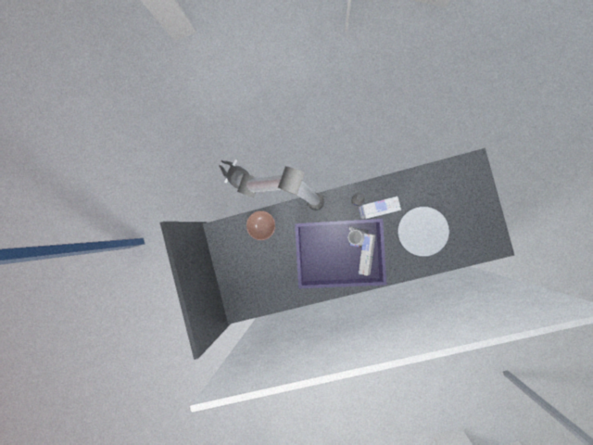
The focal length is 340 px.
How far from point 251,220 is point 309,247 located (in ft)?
1.045

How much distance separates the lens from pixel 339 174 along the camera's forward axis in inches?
98.44

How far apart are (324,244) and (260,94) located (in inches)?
56.99

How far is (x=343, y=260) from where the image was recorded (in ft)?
5.462

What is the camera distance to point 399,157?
8.084 feet

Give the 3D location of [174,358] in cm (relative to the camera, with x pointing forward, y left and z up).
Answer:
(260.2, 93.6, -104.2)

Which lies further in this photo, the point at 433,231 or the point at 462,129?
the point at 462,129

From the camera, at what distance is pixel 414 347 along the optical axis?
120.3 cm

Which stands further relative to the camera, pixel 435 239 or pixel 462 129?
pixel 462 129

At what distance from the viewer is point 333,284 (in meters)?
1.554

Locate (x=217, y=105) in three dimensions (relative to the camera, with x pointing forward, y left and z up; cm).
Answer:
(258.1, 60.3, 89.3)

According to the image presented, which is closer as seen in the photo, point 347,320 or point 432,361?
point 347,320

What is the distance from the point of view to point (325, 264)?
1.672 metres

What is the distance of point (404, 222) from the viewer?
1631 mm

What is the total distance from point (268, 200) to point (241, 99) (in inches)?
31.23

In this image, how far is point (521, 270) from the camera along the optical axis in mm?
2390

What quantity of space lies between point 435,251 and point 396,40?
169.7 cm
